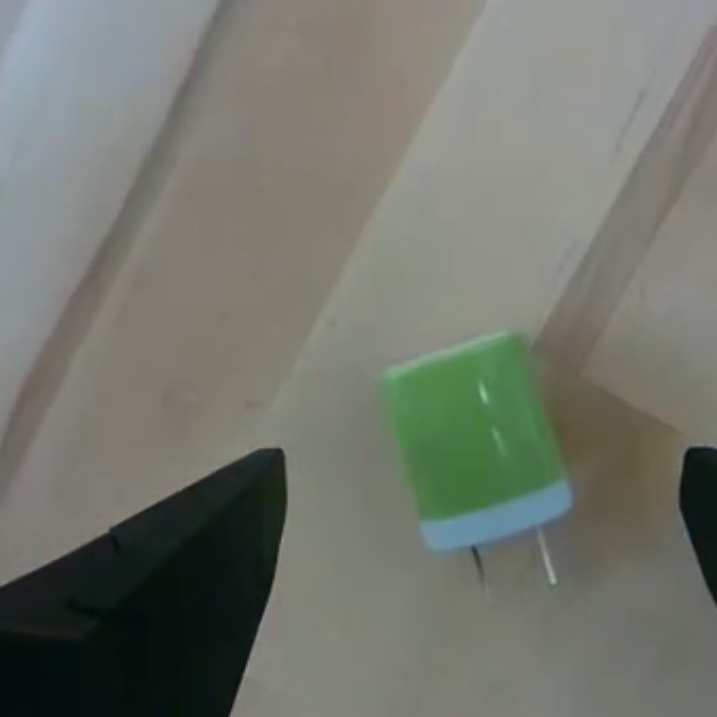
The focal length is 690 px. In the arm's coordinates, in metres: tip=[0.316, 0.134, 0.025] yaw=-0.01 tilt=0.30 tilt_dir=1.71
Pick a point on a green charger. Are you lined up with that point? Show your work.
Green charger: at (474, 443)
Where the gripper would land: (485, 456)
Error right in the picture ≈ -0.002 m
Error up in the picture ≈ 0.003 m
Picture right, in the arm's axes = (cos(yaw), sin(yaw)) = (cos(-0.01), sin(-0.01)) = (1.000, -0.010)
Picture up, in the arm's axes = (-sin(yaw), cos(yaw)) = (0.010, 1.000)
Move = error right · picture right + error up · picture up = -0.002 · (1.000, -0.010) + 0.003 · (0.010, 1.000) = (-0.002, 0.003) m
New position = tip + move = (0.316, 0.134) + (-0.002, 0.003) = (0.314, 0.137) m
Distance to move = √((-0.002)² + 0.003²) = 0.004 m
Lined up (within 0.02 m)? 0.004 < 0.02, so yes
